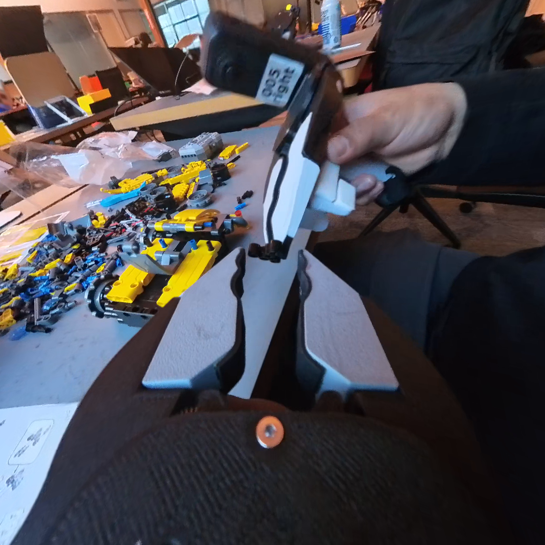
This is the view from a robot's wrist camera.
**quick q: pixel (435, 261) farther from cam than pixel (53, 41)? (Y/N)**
N

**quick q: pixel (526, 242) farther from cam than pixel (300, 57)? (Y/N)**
Y

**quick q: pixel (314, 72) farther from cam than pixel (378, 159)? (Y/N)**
N

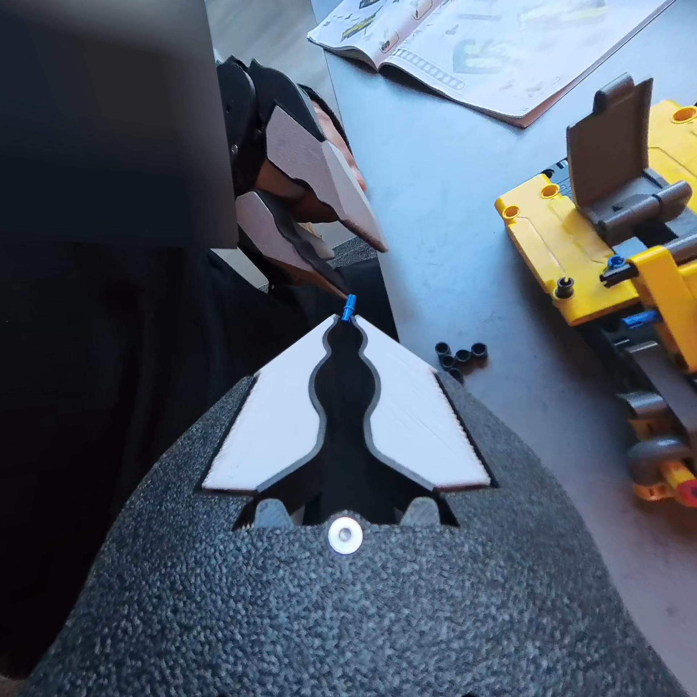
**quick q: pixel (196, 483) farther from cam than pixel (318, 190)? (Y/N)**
N

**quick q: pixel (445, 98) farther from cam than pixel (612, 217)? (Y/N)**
Y

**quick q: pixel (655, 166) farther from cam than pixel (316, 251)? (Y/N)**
N

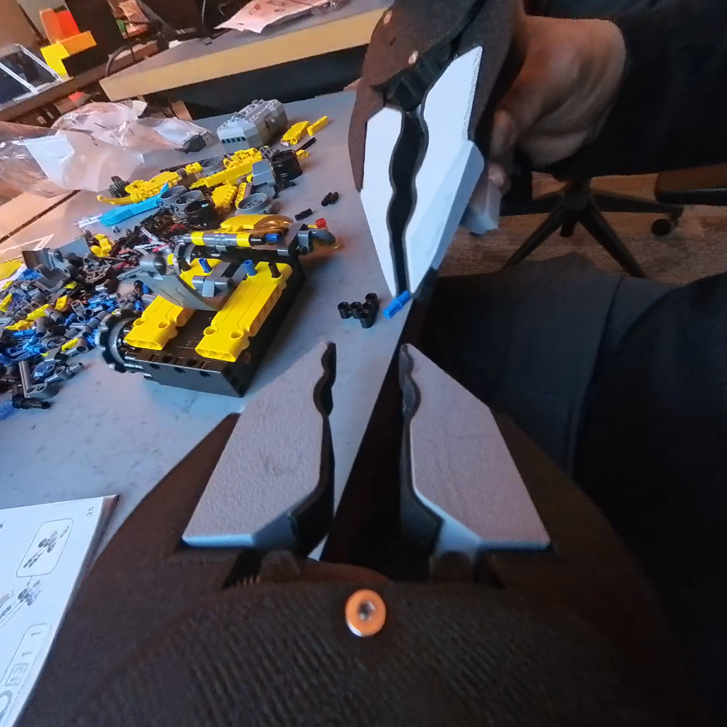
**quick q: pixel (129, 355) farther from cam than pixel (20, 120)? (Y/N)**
N

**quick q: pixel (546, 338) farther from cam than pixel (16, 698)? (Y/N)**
Y

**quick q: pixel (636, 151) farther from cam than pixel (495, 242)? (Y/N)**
N

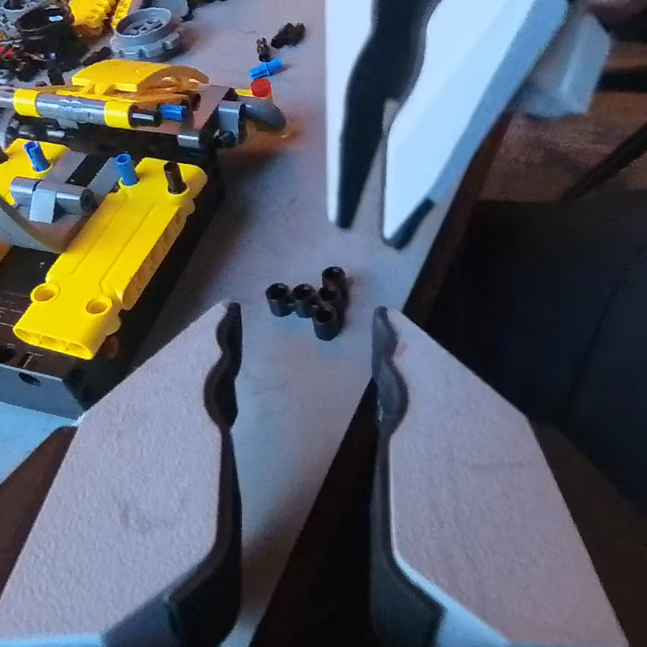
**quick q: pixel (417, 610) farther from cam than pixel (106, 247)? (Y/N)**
N

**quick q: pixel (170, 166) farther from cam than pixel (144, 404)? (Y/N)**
Y

